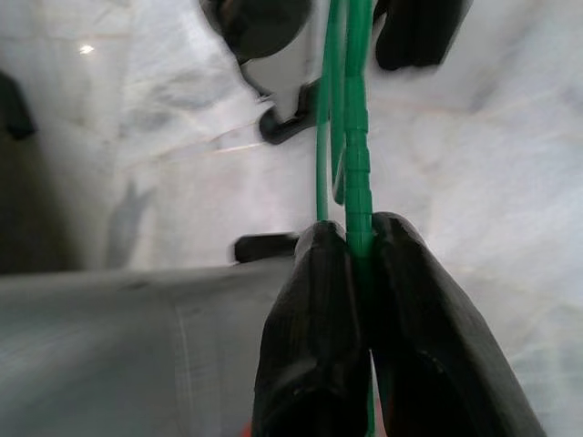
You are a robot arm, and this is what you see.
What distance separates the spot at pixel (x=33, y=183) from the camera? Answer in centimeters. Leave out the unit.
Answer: 93.3
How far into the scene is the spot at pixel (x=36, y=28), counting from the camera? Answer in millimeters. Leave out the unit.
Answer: 920
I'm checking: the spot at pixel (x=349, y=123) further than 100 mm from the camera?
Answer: No
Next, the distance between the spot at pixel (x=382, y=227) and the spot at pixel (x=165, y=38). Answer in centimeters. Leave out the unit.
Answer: 90.4
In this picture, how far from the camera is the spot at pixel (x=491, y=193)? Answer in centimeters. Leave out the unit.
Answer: 60.1
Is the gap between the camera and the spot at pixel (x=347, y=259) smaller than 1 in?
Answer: No
